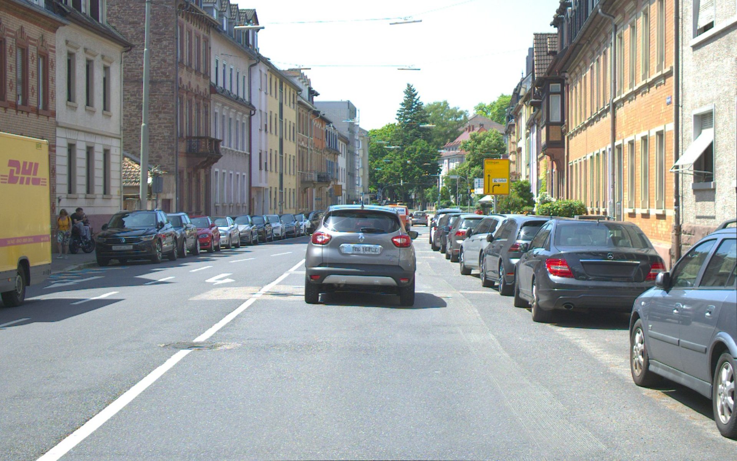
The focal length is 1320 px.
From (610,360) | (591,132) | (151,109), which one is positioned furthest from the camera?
(151,109)

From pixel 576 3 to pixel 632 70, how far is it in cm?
2238

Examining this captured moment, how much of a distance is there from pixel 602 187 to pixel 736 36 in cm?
2377

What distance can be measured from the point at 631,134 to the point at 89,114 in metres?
19.8

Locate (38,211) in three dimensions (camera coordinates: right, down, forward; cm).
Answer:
(-522, -23, 2101)

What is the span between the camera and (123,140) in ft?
171

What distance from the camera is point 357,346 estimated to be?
46.8ft

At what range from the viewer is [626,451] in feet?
27.6

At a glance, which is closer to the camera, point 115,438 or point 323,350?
point 115,438

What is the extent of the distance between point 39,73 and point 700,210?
74.4 feet

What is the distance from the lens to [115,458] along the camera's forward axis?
8.00 metres

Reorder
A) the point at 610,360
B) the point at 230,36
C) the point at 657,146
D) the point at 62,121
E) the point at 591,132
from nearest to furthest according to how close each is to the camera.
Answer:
1. the point at 610,360
2. the point at 657,146
3. the point at 62,121
4. the point at 591,132
5. the point at 230,36

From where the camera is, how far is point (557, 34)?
7304cm

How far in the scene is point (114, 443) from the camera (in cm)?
862

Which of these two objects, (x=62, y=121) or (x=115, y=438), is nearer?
(x=115, y=438)

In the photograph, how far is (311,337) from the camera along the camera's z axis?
49.8 ft

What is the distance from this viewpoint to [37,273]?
69.3 ft

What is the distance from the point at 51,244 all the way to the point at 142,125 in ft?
141

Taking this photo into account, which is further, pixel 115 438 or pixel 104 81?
pixel 104 81

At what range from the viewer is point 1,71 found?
126 ft

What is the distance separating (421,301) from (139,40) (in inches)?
1386

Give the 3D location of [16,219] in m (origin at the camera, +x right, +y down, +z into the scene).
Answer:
(-5.28, -0.09, 19.87)

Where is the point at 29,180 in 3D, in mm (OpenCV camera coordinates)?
(-5232, -701, 20444)
